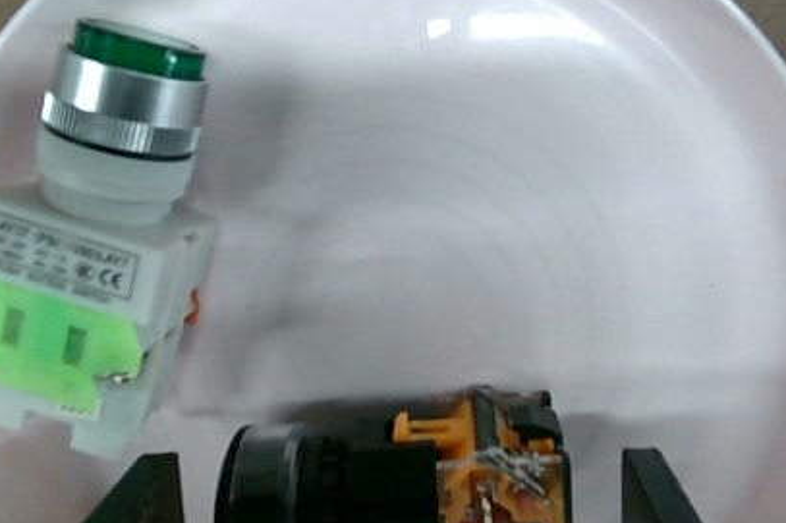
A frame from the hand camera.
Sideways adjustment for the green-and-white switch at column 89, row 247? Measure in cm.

5.3 centimeters left, roughly.

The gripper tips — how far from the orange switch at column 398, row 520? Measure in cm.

About 2.4 centimeters from the orange switch at column 398, row 520.

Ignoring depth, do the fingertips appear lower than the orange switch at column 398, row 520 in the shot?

No.

